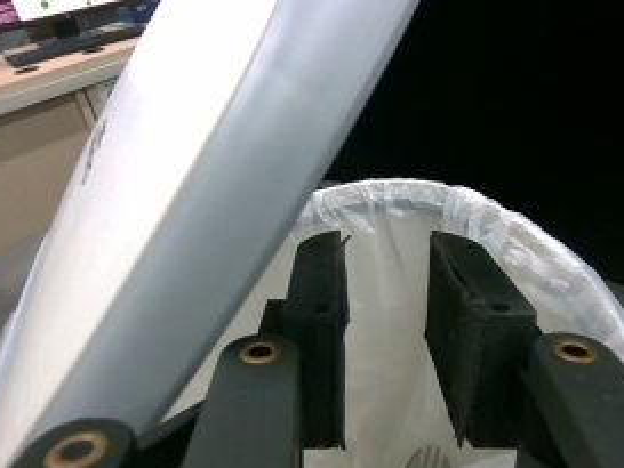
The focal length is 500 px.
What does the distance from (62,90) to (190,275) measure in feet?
5.10

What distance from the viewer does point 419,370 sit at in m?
0.32

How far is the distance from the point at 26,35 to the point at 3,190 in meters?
0.67

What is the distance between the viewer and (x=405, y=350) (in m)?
0.32

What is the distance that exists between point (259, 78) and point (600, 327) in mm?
155

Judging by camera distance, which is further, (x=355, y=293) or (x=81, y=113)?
(x=81, y=113)

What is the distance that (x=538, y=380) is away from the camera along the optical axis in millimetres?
66

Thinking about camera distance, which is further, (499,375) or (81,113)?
(81,113)

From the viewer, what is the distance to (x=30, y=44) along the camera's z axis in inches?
68.60

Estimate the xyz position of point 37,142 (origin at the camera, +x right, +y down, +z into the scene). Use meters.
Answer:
(-0.764, -0.256, 1.444)

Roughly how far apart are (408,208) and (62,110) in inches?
57.08

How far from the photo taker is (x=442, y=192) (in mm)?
255

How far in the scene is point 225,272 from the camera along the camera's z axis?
74mm

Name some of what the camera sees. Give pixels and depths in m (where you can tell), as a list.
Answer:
- lid [195, 158]
- white bag [549, 261]: 0.198 m

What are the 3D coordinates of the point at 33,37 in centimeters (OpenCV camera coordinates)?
(-92.5, -65.6, 172.0)

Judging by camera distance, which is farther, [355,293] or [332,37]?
[355,293]

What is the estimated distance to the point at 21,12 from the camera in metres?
1.59

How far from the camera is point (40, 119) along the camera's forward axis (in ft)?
4.67
